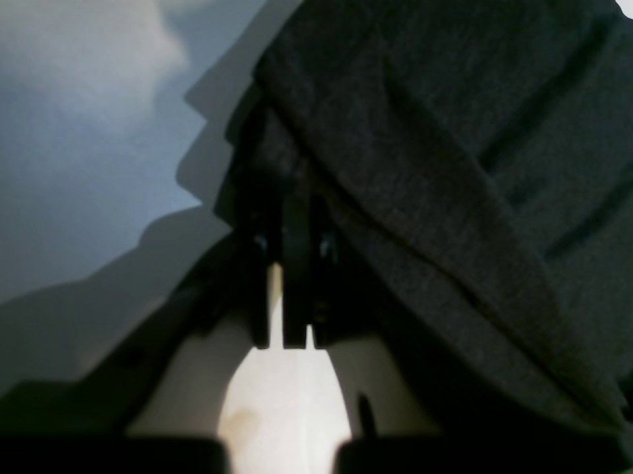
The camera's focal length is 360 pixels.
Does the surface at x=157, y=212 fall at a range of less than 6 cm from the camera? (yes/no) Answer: No
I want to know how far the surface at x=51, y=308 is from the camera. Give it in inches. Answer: Looks like 3.3 in.
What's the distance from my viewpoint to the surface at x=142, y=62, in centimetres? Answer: About 9.7 cm from the camera.
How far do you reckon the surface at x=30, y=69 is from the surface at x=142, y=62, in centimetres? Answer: Roughly 2.7 cm.
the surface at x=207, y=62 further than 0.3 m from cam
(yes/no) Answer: No
